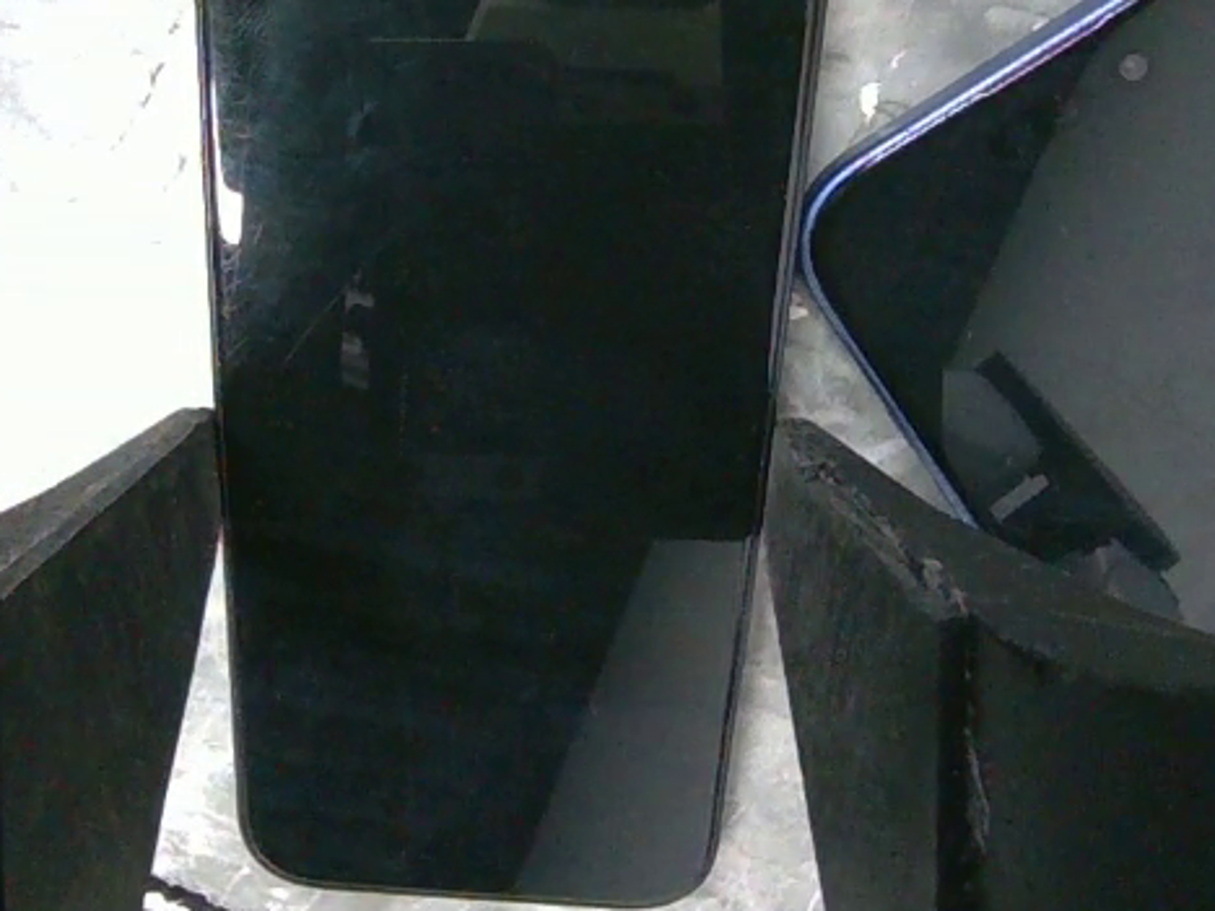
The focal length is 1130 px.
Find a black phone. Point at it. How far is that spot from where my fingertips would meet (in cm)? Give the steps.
Where the fingertips would meet: at (501, 443), depth ≈ 14.9 cm
Black phone: at (502, 333), depth ≈ 13.9 cm
Forward = object depth − fingertip depth = 13.9 − 14.9 = -1.0 cm
Right of the fingertips ≈ 0.1 cm
Down from the fingertips ≈ -1.5 cm
Distance = √(forward² + right² + down²) = √((-1.0)² + 0.1² + (-1.5)²) = 1.8 cm
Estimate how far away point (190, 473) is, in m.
0.13
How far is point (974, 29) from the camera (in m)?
0.14
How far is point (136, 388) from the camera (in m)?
0.16
